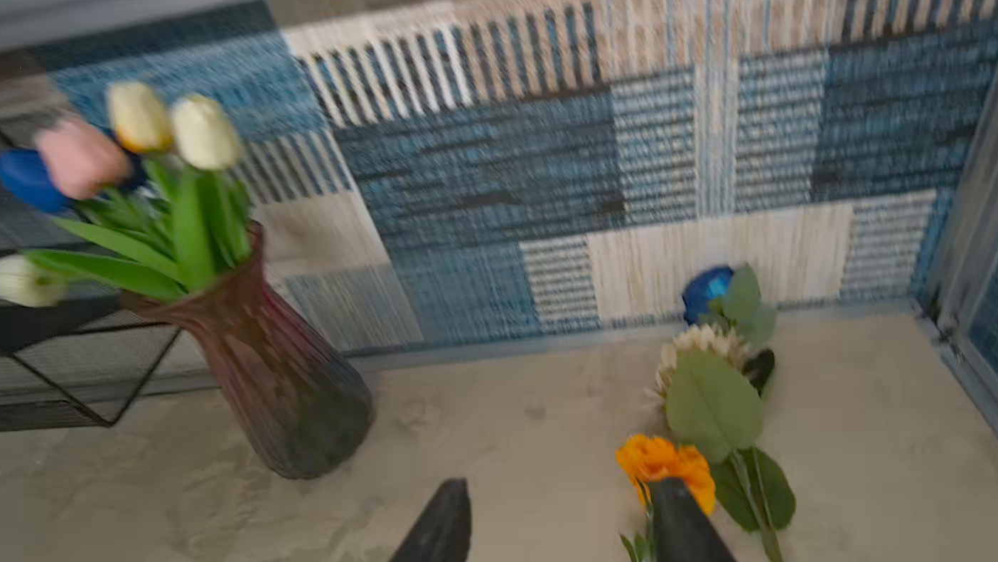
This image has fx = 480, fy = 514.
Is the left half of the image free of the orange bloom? Yes.
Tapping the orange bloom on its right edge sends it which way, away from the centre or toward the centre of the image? Toward the centre.
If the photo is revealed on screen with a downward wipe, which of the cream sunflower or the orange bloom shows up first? The cream sunflower.
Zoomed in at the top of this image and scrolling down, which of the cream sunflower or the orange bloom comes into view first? The cream sunflower.
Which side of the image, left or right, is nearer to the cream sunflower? Right.
